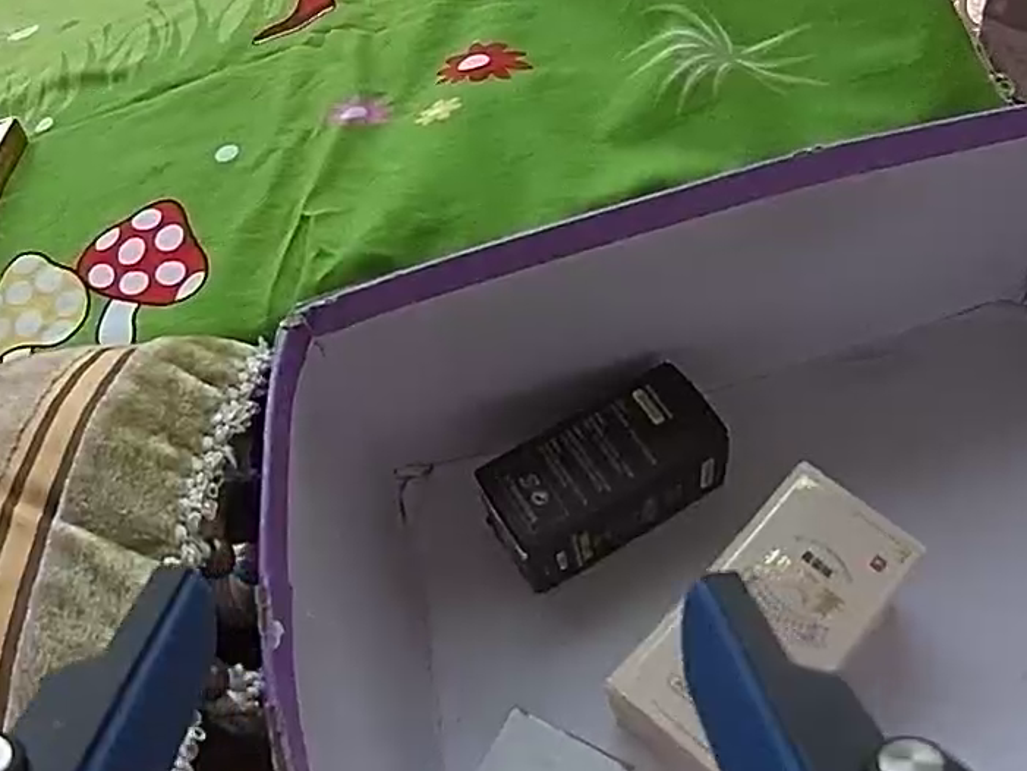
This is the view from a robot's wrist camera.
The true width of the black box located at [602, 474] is 5.0 centimeters.
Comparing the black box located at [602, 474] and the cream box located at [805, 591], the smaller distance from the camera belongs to the cream box.
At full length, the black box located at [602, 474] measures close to 8.6 centimeters.
